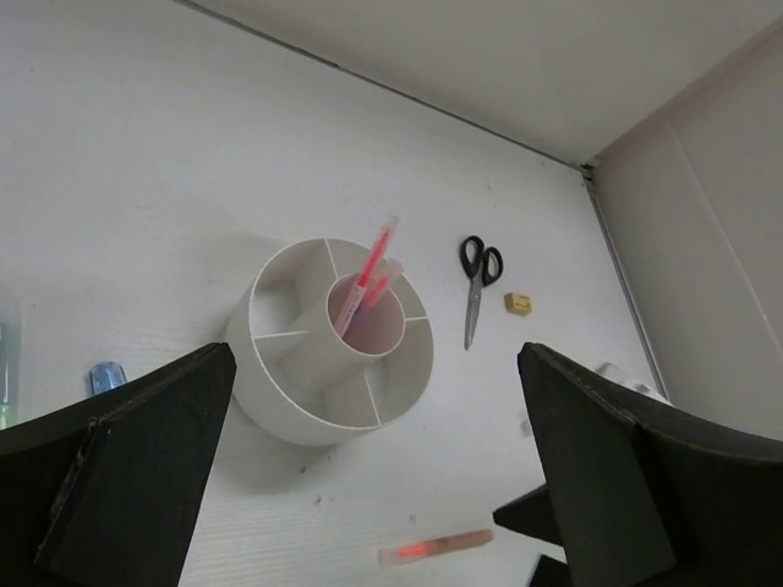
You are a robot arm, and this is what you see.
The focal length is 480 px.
fingertip-to-organizer near <316, 388> lateral offset ... Left by 5 cm
end effector to the organizer near <316, 388> axial ... 10 cm
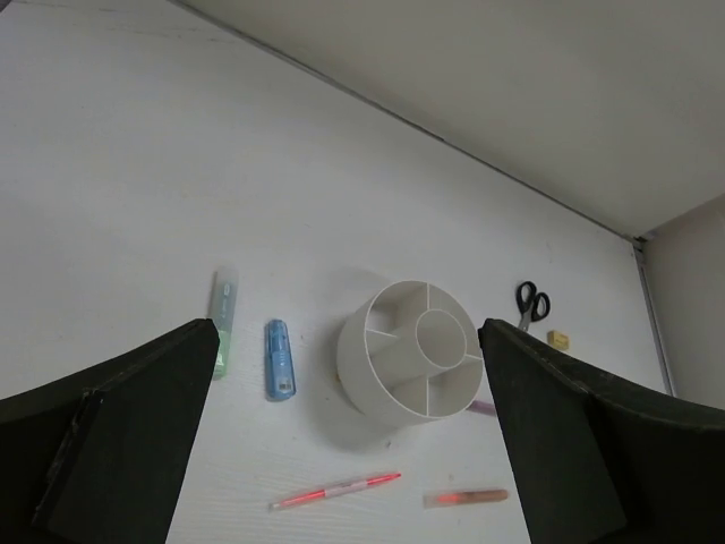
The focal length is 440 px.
fingertip-to-blue marker near <280, 373> lateral offset ... Left by 8 cm
end effector to the translucent pink pen near <354, 486> axial ... 4 cm
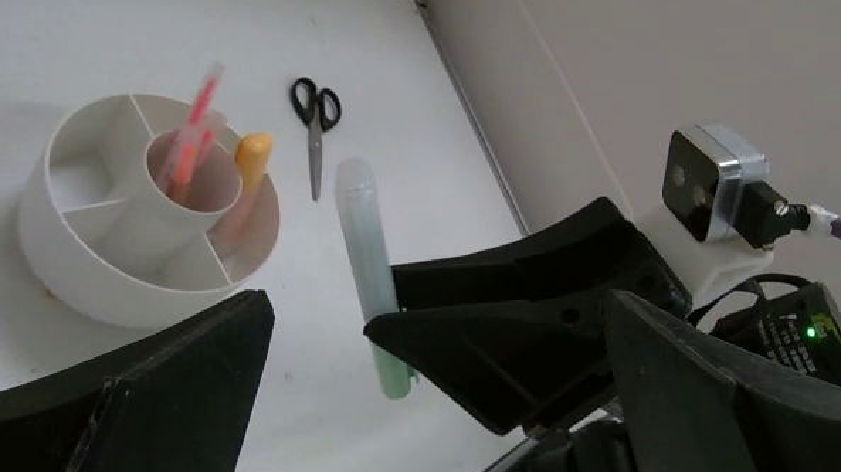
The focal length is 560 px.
fingertip-to-organizer near <118, 253> lateral offset ... Left by 22 cm
end effector to the organizer near <118, 253> axial ... 14 cm
